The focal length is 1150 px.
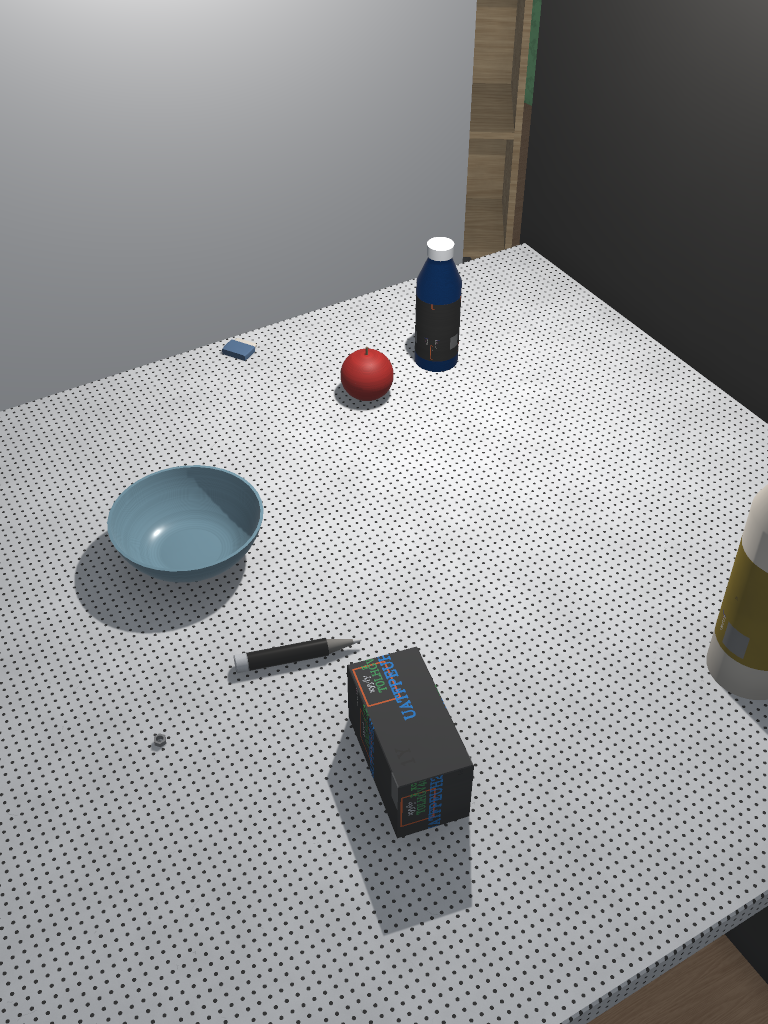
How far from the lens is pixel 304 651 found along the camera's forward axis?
1.025 metres

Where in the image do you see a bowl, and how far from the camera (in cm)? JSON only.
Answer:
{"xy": [186, 522], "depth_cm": 115.9}

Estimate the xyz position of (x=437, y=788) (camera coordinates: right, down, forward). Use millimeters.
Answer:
(41, 210, 875)

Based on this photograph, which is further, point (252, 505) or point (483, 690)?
point (252, 505)

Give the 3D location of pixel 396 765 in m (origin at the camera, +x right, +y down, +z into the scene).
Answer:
(0.009, 0.192, 0.870)

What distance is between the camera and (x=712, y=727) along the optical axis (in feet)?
3.224

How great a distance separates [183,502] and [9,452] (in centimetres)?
22.8

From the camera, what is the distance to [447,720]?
0.901 metres

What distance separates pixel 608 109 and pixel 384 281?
0.479 m

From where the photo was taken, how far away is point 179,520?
1159mm

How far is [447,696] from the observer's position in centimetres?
100.6

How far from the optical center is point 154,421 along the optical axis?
128.7 centimetres

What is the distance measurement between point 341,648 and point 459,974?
311 mm

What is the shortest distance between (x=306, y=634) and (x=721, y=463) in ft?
1.629

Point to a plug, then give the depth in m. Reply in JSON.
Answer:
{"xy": [239, 349], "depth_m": 1.374}

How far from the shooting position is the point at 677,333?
1364 millimetres

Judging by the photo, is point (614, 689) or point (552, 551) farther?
point (552, 551)

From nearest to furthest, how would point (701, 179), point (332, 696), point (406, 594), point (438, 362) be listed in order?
point (332, 696) → point (406, 594) → point (701, 179) → point (438, 362)

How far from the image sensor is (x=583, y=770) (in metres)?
0.951
